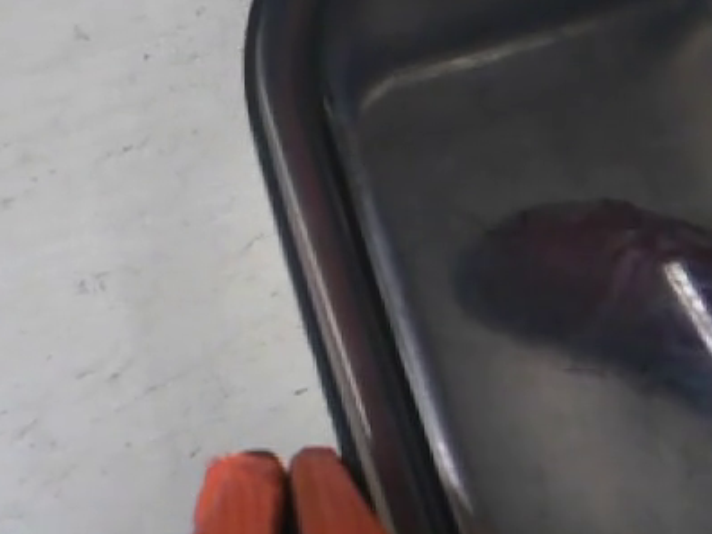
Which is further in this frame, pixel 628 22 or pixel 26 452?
pixel 628 22

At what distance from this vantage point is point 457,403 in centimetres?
19.2

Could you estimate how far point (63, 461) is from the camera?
18.2 centimetres

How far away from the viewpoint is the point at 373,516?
0.096 meters

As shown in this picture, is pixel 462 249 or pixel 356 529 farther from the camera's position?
pixel 462 249

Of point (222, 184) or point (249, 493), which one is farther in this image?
point (222, 184)

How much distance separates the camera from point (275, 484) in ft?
0.336

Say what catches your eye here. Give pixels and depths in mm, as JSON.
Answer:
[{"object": "lid", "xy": [567, 288], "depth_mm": 199}]

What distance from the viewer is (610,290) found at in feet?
0.651

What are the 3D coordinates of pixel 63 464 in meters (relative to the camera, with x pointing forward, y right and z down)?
(0.181, -0.061, 0.042)

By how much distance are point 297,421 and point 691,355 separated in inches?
3.33

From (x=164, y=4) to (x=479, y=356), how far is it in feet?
0.360

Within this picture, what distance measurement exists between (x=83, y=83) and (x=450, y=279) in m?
0.095

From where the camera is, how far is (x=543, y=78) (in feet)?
0.690

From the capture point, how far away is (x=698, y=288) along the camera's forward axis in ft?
0.651

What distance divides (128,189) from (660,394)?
4.87 inches

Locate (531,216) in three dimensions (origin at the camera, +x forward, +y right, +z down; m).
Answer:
(0.202, 0.039, -0.011)

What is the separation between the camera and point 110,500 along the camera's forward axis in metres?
0.181
